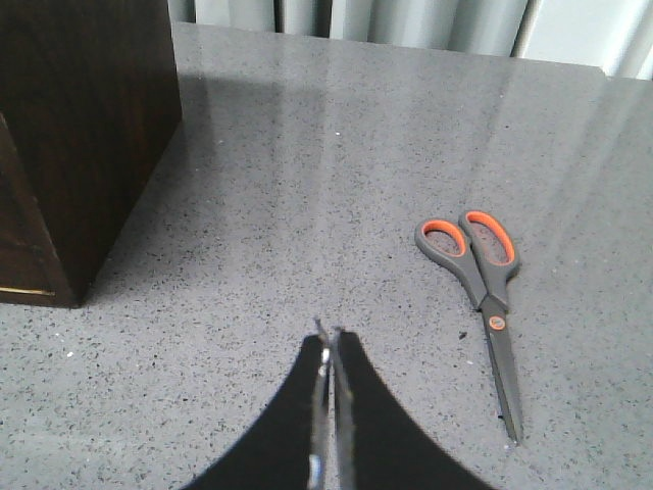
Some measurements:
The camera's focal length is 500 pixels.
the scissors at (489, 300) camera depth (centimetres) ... 36
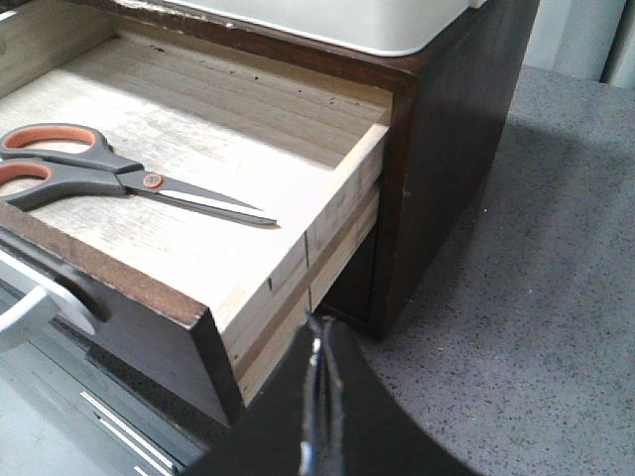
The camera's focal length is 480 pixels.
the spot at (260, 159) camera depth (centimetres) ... 31
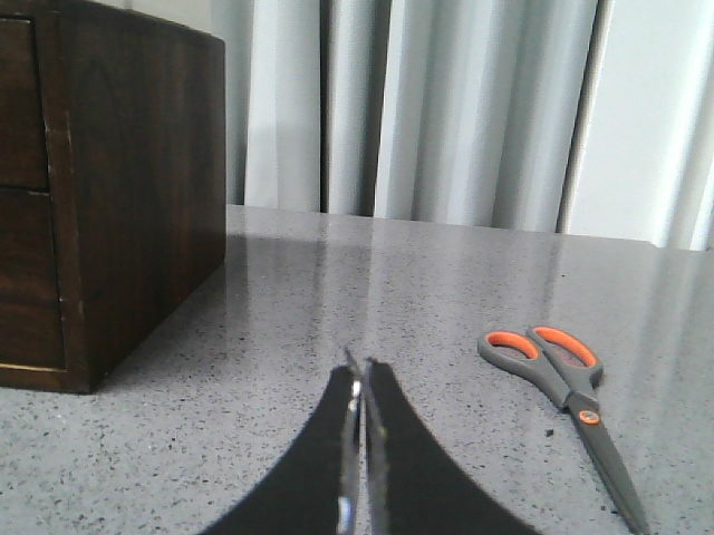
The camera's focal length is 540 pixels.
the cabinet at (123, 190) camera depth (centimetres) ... 32
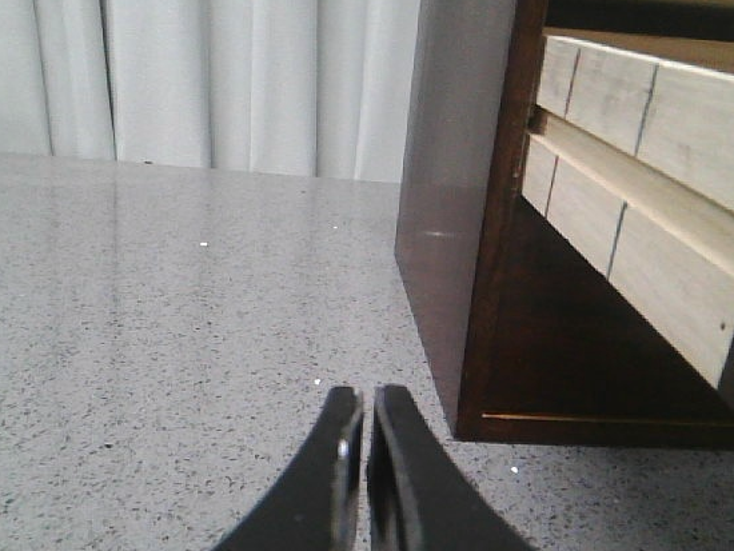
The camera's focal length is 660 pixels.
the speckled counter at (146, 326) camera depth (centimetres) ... 38
